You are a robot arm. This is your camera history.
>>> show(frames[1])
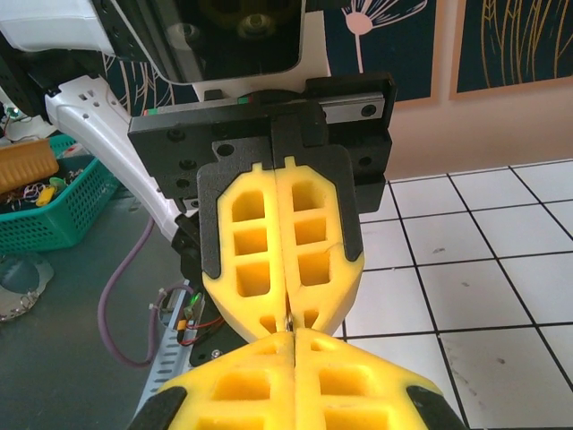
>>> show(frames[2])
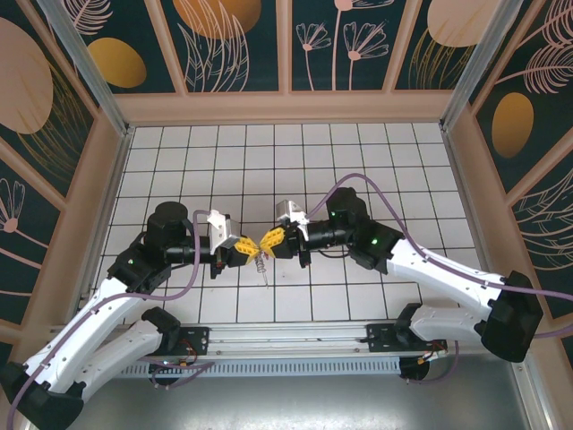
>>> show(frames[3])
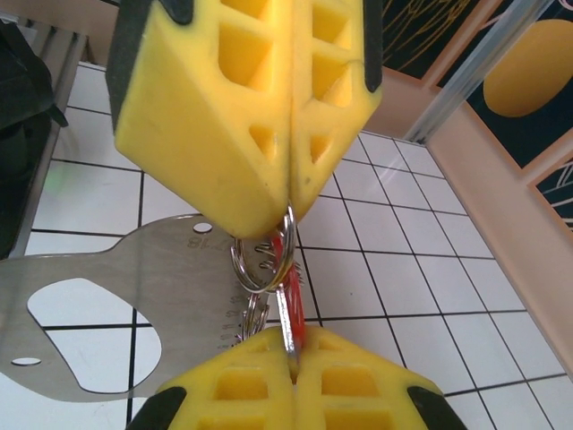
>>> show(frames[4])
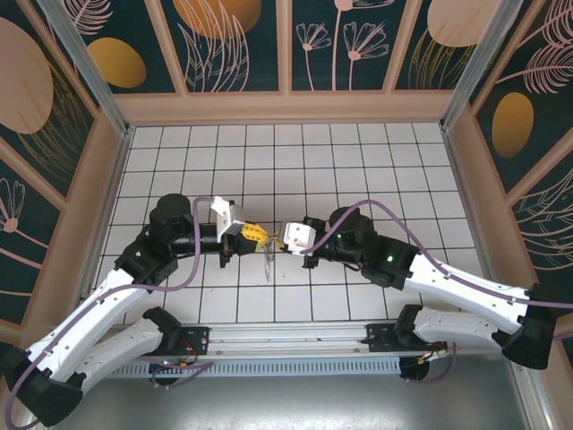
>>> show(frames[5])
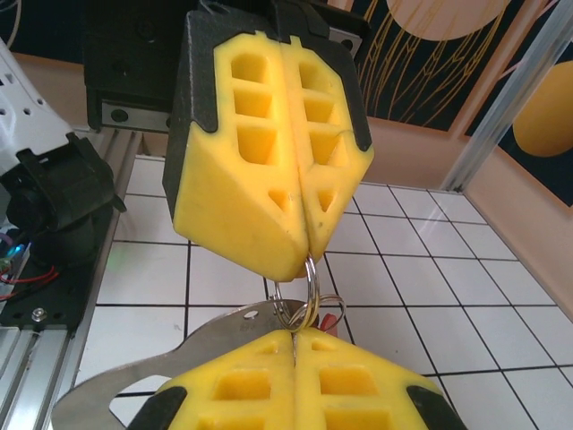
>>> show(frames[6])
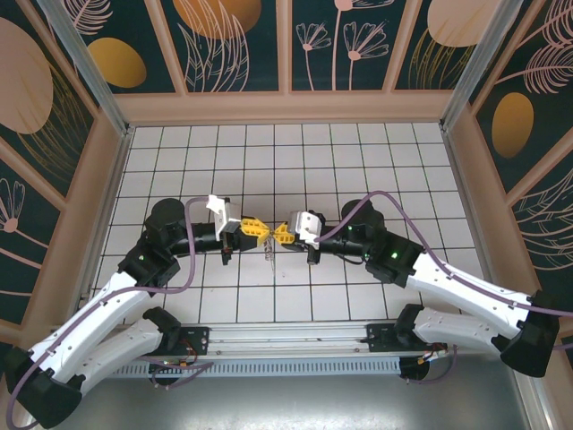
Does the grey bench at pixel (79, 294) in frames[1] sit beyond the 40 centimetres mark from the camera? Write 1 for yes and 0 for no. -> 1
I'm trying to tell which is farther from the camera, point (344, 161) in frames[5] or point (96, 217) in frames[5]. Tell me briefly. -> It's point (96, 217) in frames[5].
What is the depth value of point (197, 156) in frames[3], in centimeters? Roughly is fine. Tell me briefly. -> That's 6 centimetres.
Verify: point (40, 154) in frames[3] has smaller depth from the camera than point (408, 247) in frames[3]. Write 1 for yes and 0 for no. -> 1
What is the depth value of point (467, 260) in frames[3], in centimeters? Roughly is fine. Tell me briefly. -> Roughly 60 centimetres from the viewpoint.
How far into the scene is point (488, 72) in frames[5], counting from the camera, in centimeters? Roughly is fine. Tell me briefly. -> About 70 centimetres.
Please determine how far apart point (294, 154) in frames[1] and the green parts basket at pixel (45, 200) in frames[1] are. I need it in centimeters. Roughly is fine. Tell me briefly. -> Approximately 62 centimetres.
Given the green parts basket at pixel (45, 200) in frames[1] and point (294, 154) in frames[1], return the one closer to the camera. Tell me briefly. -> That would be point (294, 154) in frames[1].
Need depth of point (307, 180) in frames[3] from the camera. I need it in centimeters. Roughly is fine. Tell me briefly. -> The depth is 7 centimetres.
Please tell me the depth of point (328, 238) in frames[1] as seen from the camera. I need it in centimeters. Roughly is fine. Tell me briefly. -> Approximately 11 centimetres.
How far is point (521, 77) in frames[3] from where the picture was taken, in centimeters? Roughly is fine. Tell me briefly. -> Its depth is about 67 centimetres.
